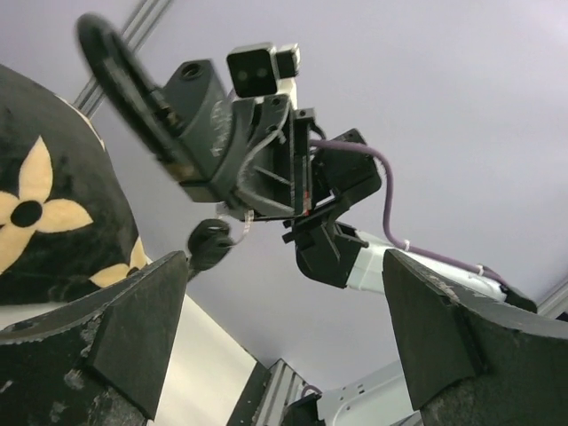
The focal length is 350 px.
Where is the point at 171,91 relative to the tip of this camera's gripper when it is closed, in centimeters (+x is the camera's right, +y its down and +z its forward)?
(-5.3, -7.6, 1.2)

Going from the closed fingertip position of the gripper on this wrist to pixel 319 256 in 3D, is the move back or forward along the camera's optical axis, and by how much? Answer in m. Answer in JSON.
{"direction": "forward", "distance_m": 0.204}

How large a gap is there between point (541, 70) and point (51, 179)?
0.833 meters

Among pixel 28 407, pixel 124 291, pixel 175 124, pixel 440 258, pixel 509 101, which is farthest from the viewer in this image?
pixel 509 101

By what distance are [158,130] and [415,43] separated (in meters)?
0.683

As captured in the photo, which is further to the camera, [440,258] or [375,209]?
[375,209]

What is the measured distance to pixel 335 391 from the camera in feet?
1.544

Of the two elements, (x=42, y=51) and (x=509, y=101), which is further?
(x=42, y=51)

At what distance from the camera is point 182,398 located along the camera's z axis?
51.8 cm

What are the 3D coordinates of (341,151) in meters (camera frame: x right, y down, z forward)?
(0.052, -0.061, 0.345)

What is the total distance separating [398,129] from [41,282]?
653 mm

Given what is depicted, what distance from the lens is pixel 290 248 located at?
0.766 m

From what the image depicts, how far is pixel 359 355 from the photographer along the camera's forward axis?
769mm

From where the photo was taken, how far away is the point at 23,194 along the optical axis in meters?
0.393

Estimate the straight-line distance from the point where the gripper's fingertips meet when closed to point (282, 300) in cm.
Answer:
65.7

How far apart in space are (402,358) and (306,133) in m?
0.208

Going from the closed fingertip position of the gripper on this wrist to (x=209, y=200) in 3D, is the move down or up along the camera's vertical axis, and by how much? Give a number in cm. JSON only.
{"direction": "up", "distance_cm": 2.5}

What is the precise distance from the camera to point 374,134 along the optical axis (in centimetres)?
70.9

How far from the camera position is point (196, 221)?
793 millimetres

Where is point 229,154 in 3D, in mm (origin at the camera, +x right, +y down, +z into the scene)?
(-30, -29, 173)

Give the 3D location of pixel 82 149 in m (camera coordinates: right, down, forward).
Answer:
(-0.297, -0.090, 0.493)

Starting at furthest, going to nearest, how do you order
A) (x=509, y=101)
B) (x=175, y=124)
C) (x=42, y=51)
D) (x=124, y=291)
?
(x=42, y=51), (x=509, y=101), (x=175, y=124), (x=124, y=291)

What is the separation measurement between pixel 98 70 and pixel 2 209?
365 millimetres

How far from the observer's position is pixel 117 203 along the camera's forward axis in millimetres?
531

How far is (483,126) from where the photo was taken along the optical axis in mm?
674

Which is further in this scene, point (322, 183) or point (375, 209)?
point (375, 209)

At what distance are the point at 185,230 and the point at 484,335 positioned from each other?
78.1 cm
